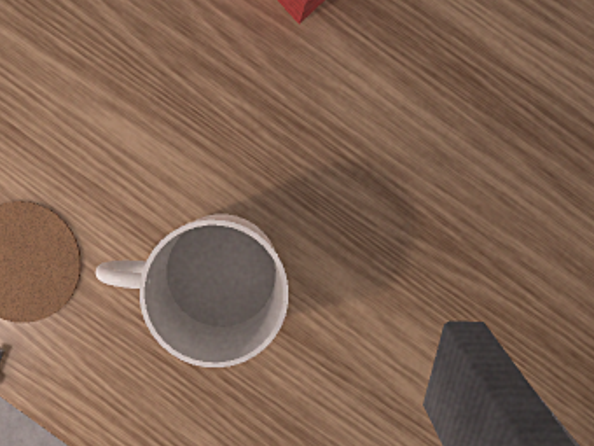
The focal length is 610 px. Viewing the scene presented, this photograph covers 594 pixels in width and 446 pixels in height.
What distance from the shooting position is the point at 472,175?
0.462 m

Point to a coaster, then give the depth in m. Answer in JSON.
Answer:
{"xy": [21, 261], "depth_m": 0.434}

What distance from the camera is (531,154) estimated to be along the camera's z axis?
0.465 meters

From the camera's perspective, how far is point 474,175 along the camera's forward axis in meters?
0.462

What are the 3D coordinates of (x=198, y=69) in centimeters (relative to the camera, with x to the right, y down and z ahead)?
(-7.2, -11.2, 44.3)

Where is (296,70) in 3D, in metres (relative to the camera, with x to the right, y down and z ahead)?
(-0.002, -0.109, 0.449)

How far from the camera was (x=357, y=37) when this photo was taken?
451mm

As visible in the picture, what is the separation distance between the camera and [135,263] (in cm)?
41.6

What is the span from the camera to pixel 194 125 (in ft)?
1.458

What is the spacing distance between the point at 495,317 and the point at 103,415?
0.301 meters

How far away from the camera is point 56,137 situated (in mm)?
436

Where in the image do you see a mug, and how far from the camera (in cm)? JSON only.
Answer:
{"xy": [208, 291], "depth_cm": 44.7}

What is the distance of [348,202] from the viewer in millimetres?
456
